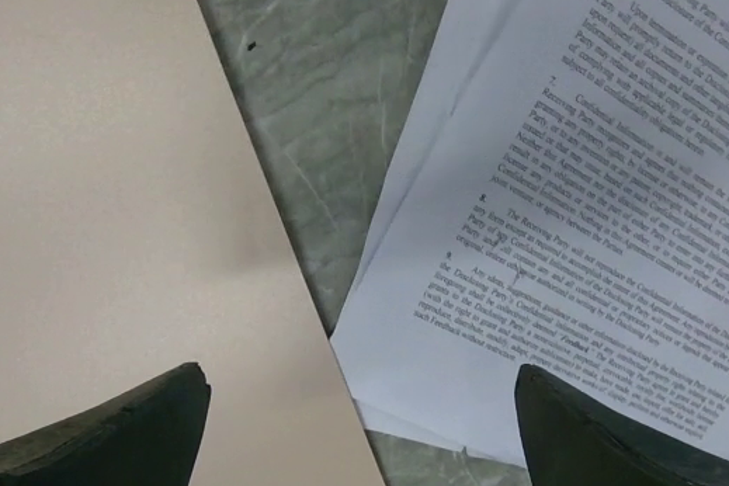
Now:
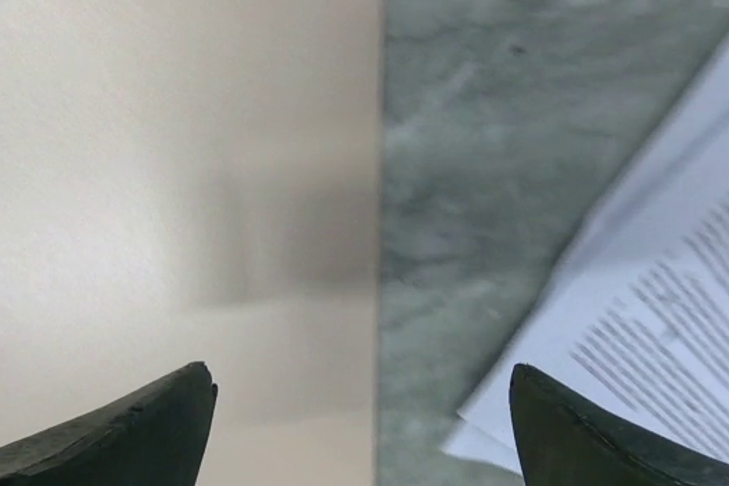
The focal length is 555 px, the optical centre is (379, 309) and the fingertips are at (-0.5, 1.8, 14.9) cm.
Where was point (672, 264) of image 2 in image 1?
[490, 207]
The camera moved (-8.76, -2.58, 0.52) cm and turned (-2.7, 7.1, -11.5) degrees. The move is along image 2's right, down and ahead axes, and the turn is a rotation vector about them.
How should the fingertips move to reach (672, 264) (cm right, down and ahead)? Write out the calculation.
In image 1: (490, 207)
Lens distortion: small
Corrected for the turn = (490, 207) rotated by (2.7, -7.1, 11.5) degrees = (441, 199)
Shift in x = 441 - 672 = -231 px
Pixels from centre = 441 - 379 = 62 px
Depth = (focal length * move right - pixels from centre * move ahead) / shift = (555 * (-8.76) - 62 * 0.52) / (-231) = (-4861.8 - 32.24) / (-231) = -4894.04 / (-231) = 21.2 cm
Right of the camera = (x - centre x) * depth / focal length = (672 - 379) * 21.2 / 555 = 11.2 cm
Down from the camera = (y - centre y) * depth / focal length = (264 - 309) * 21.2 / 555 = -1.7 cm
From the fingertips = (right, down, depth) - fingertips = (11.2, -1.7, 21.2) - (-0.5, 1.8, 14.9) = (11.7, -3.5, 6.3) cm
Between the fingers? no
